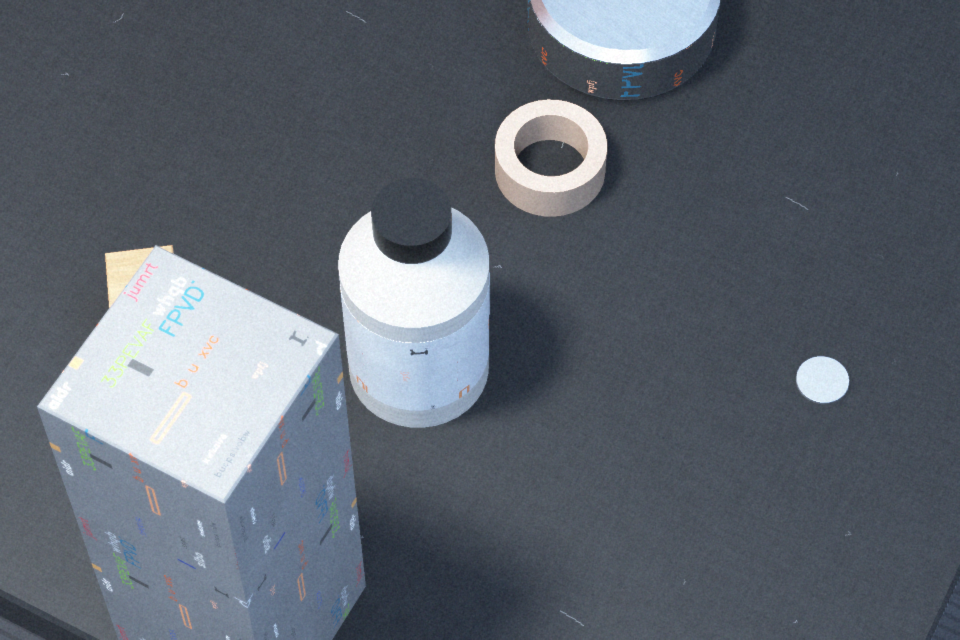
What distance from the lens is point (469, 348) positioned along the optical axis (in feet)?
3.017

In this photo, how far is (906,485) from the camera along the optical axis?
944 mm

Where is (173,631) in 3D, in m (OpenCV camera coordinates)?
(-0.112, 0.114, 0.855)

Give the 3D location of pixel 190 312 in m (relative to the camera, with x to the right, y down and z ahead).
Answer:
(-0.093, -0.002, 0.753)

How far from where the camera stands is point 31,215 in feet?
3.313

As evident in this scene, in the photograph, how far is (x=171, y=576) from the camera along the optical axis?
0.804 meters

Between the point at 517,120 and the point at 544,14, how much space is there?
0.050 metres

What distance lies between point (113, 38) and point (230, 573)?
1.201 ft

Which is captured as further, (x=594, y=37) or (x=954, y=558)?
(x=594, y=37)

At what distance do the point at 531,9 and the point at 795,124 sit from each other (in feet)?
0.416

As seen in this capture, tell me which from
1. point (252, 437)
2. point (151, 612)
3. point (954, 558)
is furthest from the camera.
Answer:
point (954, 558)

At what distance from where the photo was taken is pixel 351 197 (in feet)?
3.328

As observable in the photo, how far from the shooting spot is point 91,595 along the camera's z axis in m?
0.920

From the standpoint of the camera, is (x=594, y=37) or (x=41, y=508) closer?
(x=41, y=508)

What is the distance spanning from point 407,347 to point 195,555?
0.519 ft

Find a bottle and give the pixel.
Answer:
(415, 306)

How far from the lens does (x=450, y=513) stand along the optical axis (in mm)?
938

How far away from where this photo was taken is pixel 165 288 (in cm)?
75.7
